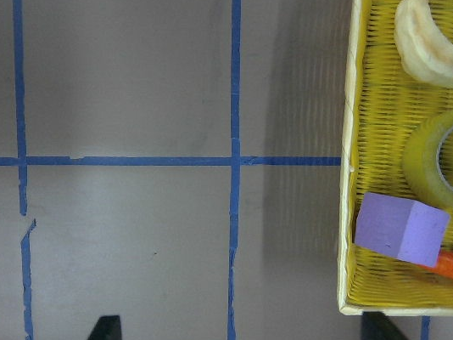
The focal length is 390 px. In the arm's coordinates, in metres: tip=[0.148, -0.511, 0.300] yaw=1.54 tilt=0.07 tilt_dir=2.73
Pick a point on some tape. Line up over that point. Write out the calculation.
Tape: at (425, 178)
Going straight down, the gripper lands at: (215, 220)
Error right in the image ~ 0.214 m
Error up in the image ~ 0.046 m
Image right, in the arm's axes = (cos(yaw), sin(yaw)) = (cos(1.54), sin(1.54)) = (0.031, 1.000)
Image up, in the arm's axes = (-sin(yaw), cos(yaw)) = (-1.000, 0.031)
Move = error right * image right + error up * image up = 0.214 * (0.031, 1.000) + 0.046 * (-1.000, 0.031) = (-0.039, 0.215) m
Goal = tip + move = (0.148, -0.511) + (-0.039, 0.215) = (0.109, -0.296) m
Length of the move = sqrt((-0.039)**2 + 0.215**2) = 0.219 m
Lined up before the move (within 0.02 m)? 0.219 >= 0.02, so no
